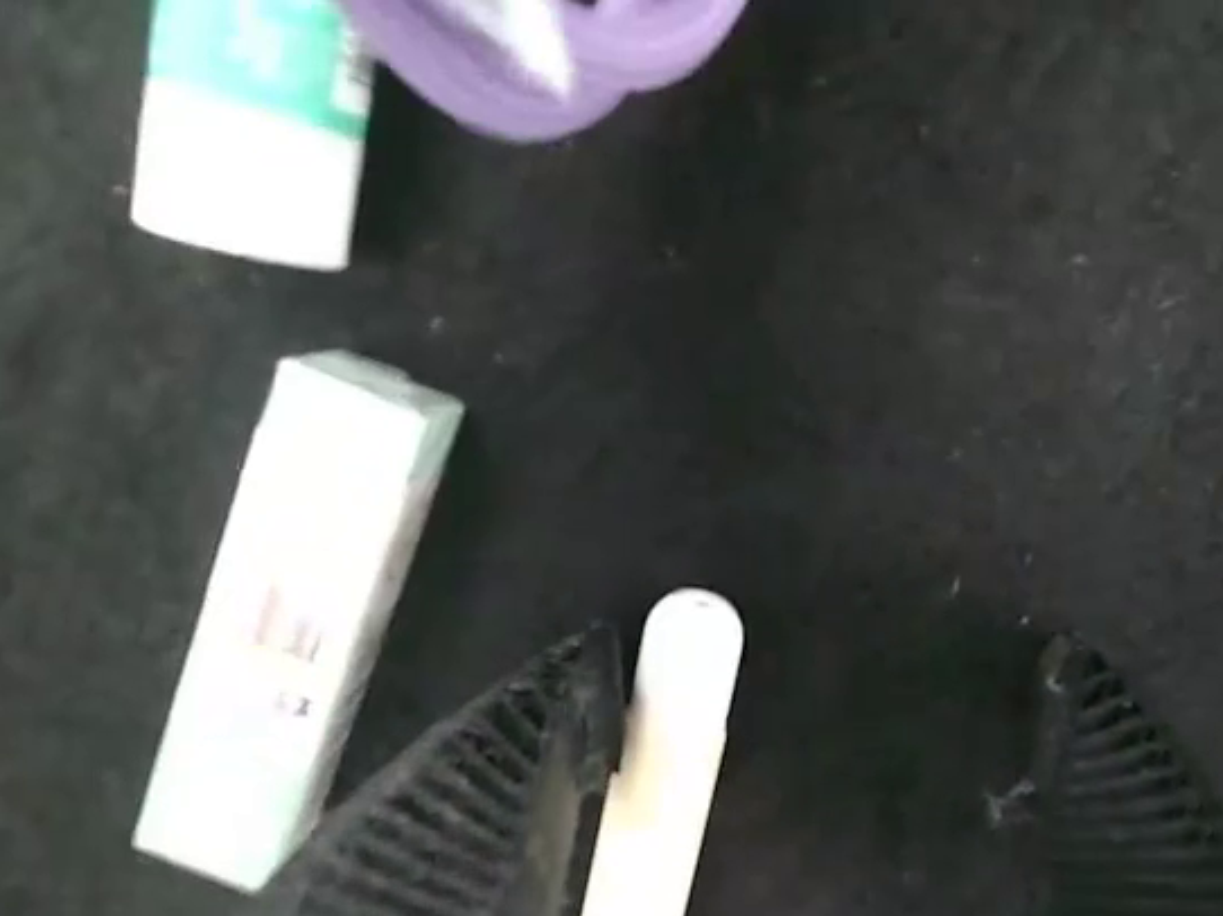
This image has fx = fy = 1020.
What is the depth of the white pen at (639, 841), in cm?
13.1
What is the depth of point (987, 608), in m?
0.122
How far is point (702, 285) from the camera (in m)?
0.115
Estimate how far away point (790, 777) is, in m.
0.130
